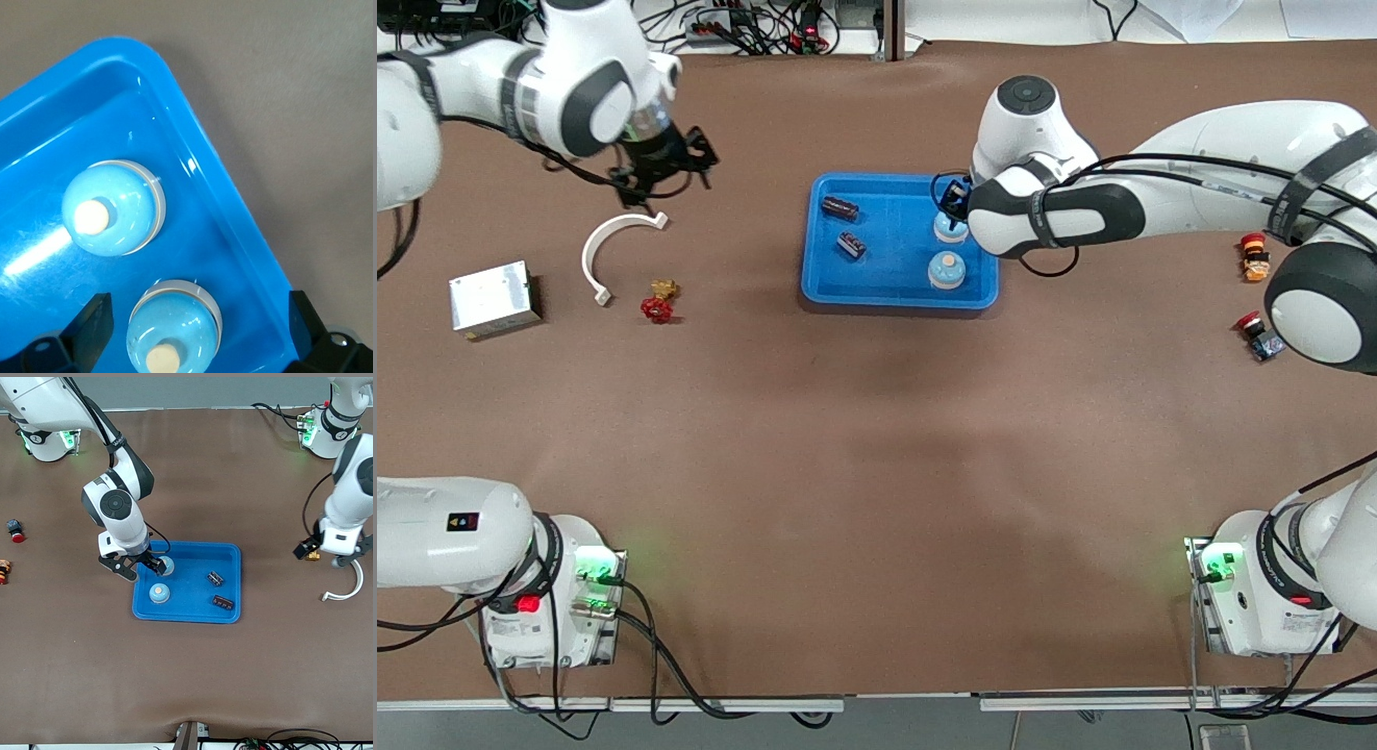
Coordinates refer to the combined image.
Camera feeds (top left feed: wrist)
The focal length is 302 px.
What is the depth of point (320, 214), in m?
0.20
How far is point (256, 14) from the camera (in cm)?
19.4
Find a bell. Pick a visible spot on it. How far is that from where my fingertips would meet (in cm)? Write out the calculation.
Where the fingertips would meet: at (200, 297), depth: about 16.4 cm
Bell: at (173, 327), depth: about 18.0 cm
Ahead = object depth - fingertip depth = 18.0 - 16.4 = 1.6 cm
Right of the fingertips: about -1.7 cm
Down from the fingertips: about 2.4 cm
Total distance = sqrt(ahead^2 + right^2 + down^2) = sqrt(1.6^2 + (-1.7)^2 + 2.4^2) = 3.3 cm
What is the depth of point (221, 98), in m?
0.20
